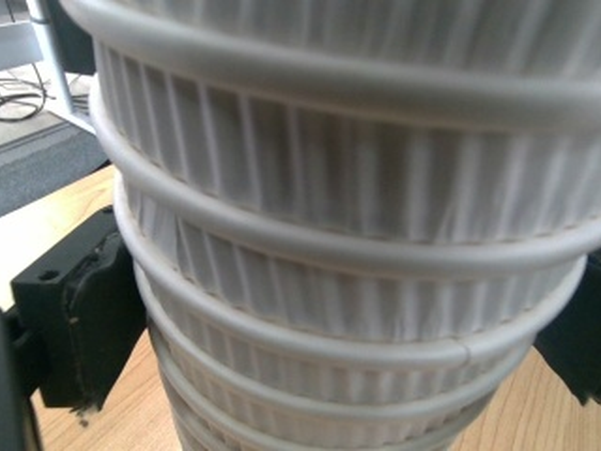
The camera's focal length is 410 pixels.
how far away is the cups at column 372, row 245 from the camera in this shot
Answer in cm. 4.2
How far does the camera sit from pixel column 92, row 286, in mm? 70
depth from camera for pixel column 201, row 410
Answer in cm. 6.8
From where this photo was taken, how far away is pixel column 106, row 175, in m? 0.413
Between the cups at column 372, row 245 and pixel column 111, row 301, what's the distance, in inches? 2.2
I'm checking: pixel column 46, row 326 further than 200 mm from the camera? nope
